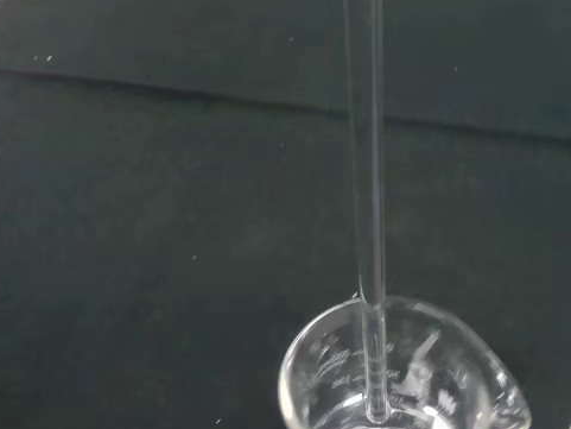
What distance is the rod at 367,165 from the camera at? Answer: around 17.4in
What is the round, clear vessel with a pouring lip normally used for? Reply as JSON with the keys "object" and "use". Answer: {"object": "beaker", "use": "holding, mixing and pouring liquids"}
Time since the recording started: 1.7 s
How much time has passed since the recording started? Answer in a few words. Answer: 1.7 seconds
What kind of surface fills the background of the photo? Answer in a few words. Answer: A dark, nearly black surface
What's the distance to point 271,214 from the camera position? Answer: around 16.5in
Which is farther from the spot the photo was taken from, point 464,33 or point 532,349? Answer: point 464,33
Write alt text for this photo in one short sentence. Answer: A clear glass rod stands in a glass beaker against a dark surface.
